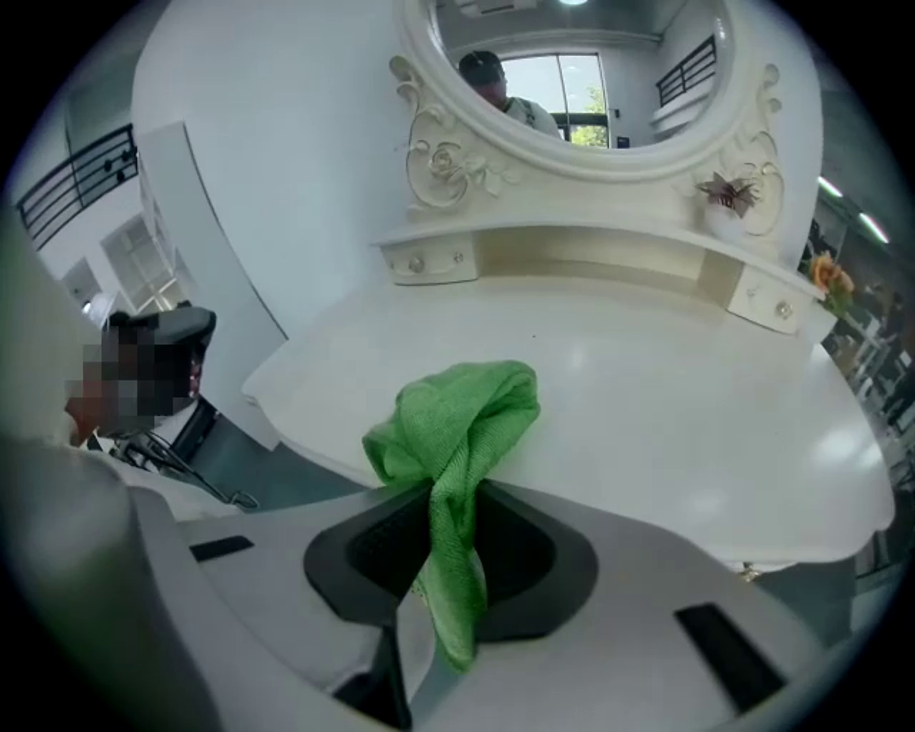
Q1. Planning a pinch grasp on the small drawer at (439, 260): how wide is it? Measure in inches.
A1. 2.9in

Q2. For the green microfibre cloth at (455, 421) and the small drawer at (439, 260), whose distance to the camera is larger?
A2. the small drawer

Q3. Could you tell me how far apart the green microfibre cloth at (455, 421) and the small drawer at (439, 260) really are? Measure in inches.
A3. 11.3in

